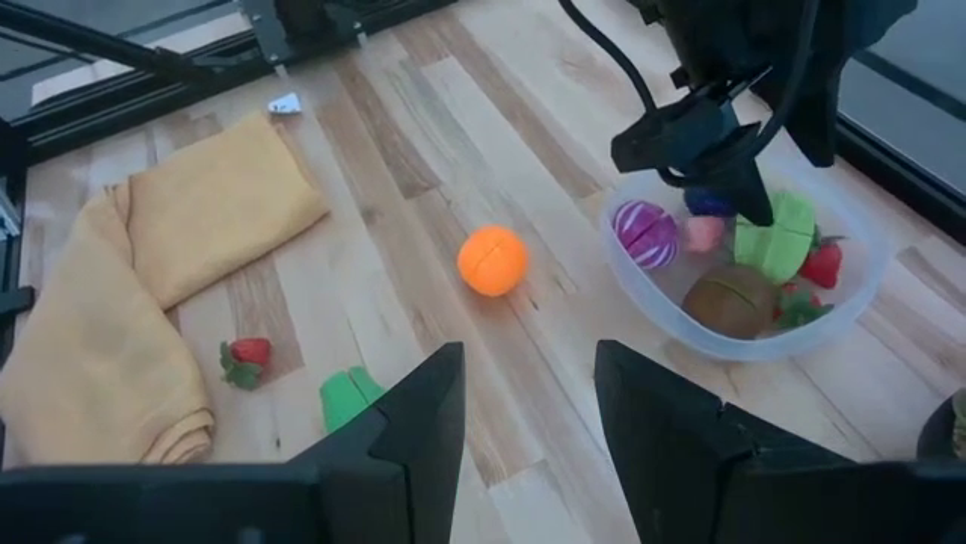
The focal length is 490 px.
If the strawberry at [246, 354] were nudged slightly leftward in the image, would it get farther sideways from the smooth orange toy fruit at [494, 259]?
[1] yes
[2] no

[1]

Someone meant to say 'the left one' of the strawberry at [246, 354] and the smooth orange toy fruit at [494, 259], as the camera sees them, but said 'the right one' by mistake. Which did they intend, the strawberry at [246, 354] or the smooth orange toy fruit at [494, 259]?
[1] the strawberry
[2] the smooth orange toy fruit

[1]

